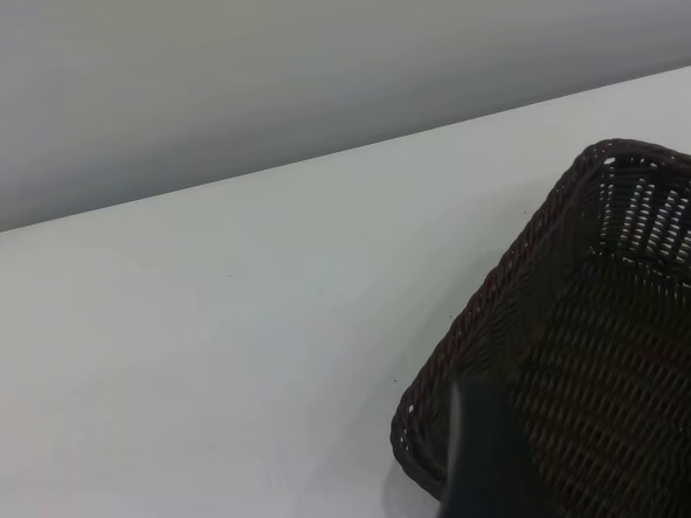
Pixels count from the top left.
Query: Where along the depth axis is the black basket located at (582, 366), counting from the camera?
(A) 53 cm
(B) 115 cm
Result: A
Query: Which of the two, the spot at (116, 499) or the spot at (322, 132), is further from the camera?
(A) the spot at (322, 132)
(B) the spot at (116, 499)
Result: A
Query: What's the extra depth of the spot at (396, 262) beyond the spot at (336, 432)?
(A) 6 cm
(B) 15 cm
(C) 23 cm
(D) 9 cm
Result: D
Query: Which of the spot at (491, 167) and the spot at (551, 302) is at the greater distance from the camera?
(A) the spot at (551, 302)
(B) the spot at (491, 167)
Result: B
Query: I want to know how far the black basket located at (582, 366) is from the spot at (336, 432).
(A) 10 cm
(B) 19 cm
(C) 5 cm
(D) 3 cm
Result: B
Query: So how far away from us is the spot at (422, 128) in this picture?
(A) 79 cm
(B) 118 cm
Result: A
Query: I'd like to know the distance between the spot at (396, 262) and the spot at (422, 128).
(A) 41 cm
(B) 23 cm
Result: B
